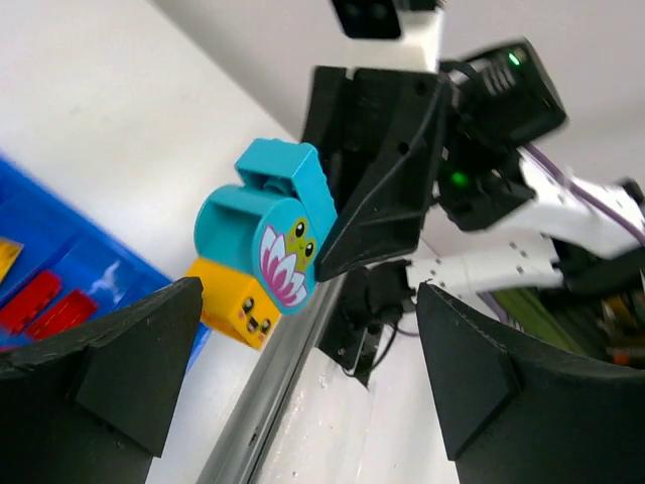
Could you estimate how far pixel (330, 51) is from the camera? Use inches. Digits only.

27.4

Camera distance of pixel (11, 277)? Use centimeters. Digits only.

39.9

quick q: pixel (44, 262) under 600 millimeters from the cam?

yep

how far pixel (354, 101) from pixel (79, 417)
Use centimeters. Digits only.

21.5

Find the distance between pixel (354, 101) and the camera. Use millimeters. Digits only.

241

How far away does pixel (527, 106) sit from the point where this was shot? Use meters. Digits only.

0.262

